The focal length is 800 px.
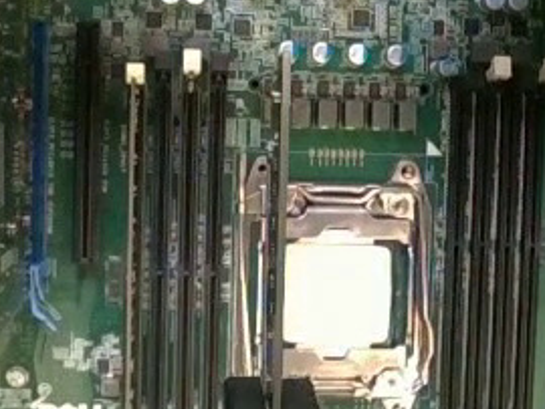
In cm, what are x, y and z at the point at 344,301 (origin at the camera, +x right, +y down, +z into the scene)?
(2.7, 3.7, 30.9)

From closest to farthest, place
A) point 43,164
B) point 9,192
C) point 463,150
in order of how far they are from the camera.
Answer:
point 9,192 < point 43,164 < point 463,150

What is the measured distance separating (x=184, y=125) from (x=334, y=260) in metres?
0.077

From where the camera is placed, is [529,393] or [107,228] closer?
[107,228]

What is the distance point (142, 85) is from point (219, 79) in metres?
0.029

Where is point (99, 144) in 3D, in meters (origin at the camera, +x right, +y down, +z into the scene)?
(-0.065, -0.023, 0.296)

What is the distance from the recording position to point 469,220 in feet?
1.050

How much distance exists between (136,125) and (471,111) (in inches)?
5.11

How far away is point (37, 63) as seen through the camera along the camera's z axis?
28.6cm

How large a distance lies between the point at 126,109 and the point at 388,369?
143 mm

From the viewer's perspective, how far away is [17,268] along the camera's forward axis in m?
0.267

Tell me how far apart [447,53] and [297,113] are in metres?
0.064

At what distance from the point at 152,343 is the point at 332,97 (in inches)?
4.59

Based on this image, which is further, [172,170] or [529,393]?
[529,393]

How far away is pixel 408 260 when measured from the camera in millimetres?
313

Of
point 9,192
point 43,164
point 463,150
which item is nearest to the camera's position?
point 9,192

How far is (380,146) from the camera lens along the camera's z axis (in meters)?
0.312

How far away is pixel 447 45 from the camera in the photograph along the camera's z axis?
312mm

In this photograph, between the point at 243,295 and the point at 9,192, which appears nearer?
the point at 9,192

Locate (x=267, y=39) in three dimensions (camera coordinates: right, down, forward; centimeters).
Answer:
(-0.2, -6.4, 30.3)

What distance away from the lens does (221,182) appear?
302 millimetres

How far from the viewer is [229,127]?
11.98 inches

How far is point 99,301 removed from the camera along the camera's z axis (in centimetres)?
30.5
